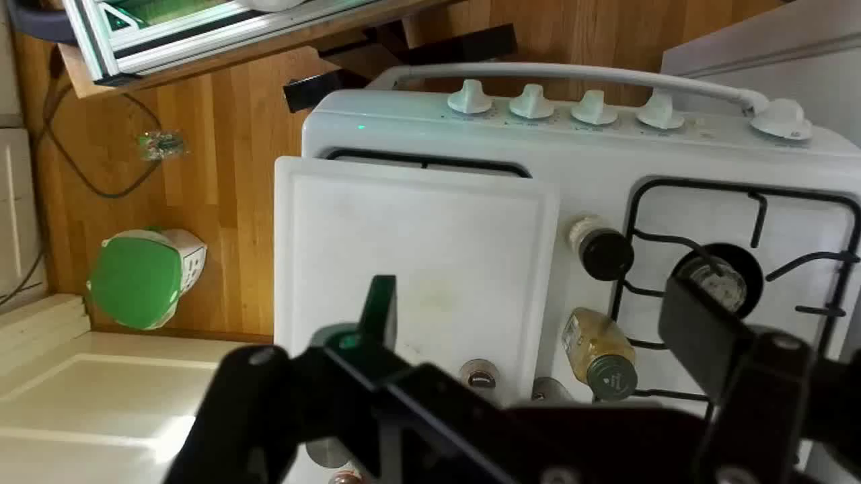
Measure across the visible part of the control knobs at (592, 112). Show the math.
True size ≈ 3.9 cm
Edges: (582, 96), (600, 125)
Apparent size = √((600 - 582)² + (125 - 96)²) = 34 px
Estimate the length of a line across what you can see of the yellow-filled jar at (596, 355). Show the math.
True size ≈ 6.0 cm
Edges: (572, 371), (626, 337)
Apparent size = √((626 - 572)² + (371 - 337)²) = 64 px
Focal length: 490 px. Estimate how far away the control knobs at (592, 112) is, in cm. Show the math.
Depth = focal length · true size / apparent size = 490 · 3.9 / 34 = 56.2 cm
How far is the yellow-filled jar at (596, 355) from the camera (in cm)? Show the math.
Depth = focal length · true size / apparent size = 490 · 6.0 / 64 = 45.9 cm
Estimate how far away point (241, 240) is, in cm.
155.5
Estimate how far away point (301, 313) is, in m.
0.532
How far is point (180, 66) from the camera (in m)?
0.503
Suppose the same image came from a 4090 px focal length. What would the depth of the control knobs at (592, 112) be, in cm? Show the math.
Depth = focal length · true size / apparent size = 4090 · 3.9 / 34 = 469.1 cm
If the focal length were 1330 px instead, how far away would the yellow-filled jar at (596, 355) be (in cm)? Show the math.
Depth = focal length · true size / apparent size = 1330 · 6.0 / 64 = 124.7 cm
